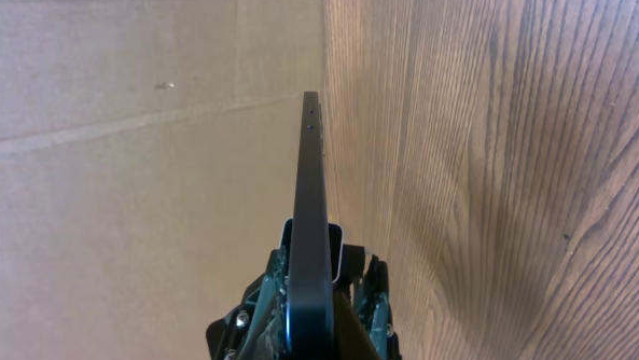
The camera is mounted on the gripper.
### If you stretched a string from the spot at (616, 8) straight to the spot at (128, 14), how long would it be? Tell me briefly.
About 43.1 cm, straight-line.

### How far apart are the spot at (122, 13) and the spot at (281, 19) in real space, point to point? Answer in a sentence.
My estimate is 19.0 cm.

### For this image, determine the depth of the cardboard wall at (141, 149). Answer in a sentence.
The camera is 43.3 cm from the cardboard wall at (141, 149).

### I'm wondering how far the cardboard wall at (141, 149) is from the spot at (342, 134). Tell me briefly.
28.2 cm

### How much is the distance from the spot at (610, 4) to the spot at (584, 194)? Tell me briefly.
~14.5 cm

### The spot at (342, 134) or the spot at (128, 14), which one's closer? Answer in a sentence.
The spot at (128, 14) sits closer.

